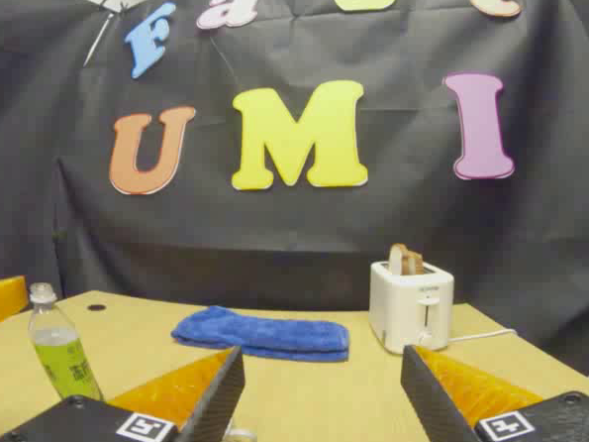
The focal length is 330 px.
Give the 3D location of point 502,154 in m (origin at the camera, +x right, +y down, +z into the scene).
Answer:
(0.489, -0.178, 0.617)

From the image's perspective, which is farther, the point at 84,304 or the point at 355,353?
the point at 84,304

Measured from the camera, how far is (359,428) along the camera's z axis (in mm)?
303

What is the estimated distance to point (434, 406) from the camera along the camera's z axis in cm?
8.9

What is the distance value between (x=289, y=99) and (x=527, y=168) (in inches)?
26.18

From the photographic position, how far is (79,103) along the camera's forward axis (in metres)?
0.992

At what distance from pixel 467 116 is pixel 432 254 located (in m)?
0.395

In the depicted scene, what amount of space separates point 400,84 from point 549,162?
456 mm

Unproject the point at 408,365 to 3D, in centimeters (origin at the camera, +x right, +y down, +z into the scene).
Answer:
(5.1, 7.7, 12.7)

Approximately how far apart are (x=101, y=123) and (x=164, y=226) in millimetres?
560

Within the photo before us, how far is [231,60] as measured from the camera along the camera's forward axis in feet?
2.891

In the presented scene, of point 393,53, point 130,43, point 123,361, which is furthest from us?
point 130,43

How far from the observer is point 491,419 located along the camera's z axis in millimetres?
60

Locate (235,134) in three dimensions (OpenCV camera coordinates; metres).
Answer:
(-0.172, -0.276, 0.860)

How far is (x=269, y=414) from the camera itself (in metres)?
0.344

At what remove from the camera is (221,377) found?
114mm

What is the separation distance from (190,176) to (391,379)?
0.763 m

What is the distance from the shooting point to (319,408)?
35.9 cm

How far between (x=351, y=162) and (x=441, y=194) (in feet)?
0.782

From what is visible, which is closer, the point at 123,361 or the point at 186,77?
the point at 123,361

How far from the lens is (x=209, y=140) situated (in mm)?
874

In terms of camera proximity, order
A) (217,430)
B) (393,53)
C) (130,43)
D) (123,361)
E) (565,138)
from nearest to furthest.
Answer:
1. (217,430)
2. (123,361)
3. (565,138)
4. (393,53)
5. (130,43)

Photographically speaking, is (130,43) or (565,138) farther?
(130,43)
